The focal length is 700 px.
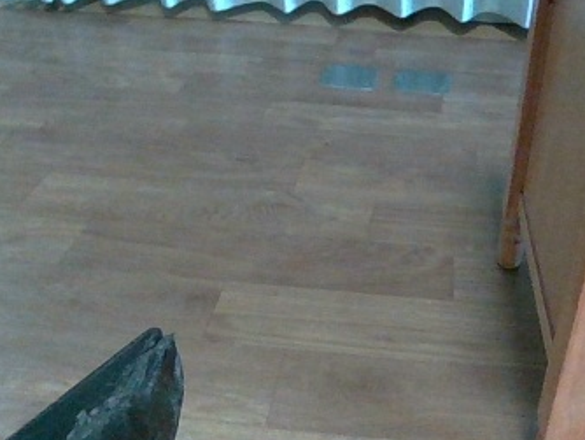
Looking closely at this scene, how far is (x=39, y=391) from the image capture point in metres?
0.82

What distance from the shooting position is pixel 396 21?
1929 millimetres

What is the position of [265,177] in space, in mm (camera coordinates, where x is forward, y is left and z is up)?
(1208, 43, 71)

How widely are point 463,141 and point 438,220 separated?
0.939 feet

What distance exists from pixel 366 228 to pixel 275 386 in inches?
13.35

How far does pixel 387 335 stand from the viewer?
0.86 meters

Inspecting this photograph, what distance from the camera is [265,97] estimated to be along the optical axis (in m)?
1.50

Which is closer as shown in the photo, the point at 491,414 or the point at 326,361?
the point at 491,414

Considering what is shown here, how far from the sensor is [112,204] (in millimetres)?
1155

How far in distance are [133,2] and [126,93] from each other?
2.054 feet

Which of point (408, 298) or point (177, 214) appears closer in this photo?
point (408, 298)

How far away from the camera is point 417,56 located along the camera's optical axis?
65.97 inches

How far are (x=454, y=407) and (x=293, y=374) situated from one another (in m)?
0.19

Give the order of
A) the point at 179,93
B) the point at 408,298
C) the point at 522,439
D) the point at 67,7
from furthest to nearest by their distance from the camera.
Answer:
the point at 67,7, the point at 179,93, the point at 408,298, the point at 522,439

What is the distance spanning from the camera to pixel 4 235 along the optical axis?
1097 mm

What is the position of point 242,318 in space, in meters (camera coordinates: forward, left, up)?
(0.908, 0.061, -0.125)

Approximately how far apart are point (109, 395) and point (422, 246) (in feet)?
3.15

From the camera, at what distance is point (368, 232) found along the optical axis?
1.06 m

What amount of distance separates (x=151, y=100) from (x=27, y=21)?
2.275ft

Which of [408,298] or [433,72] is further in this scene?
[433,72]

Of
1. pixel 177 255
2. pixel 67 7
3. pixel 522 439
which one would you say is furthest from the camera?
pixel 67 7

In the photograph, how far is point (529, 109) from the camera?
2.654ft

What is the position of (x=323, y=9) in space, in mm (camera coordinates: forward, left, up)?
(1985, -89, 596)
